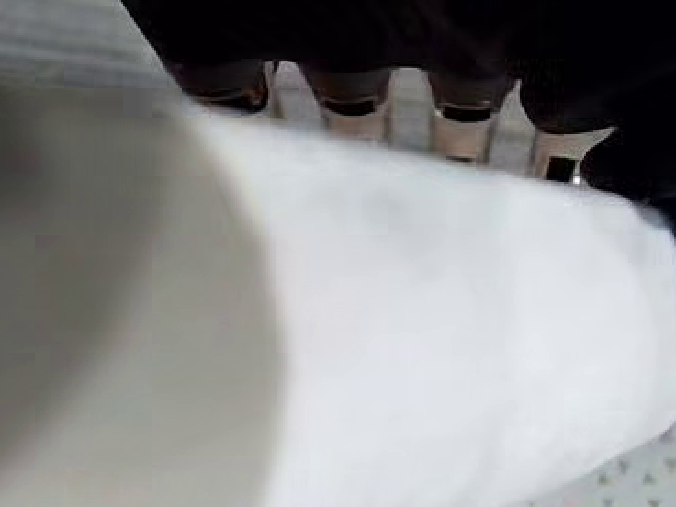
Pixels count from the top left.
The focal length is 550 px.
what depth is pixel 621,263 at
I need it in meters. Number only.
0.062
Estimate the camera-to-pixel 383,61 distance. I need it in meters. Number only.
0.078
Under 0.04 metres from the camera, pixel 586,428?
nope
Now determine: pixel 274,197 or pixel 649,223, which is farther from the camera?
pixel 649,223
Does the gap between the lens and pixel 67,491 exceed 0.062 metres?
nope
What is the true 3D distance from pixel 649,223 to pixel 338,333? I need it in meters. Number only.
0.046
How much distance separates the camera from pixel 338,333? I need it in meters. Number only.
0.043
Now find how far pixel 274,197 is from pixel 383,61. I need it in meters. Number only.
0.042
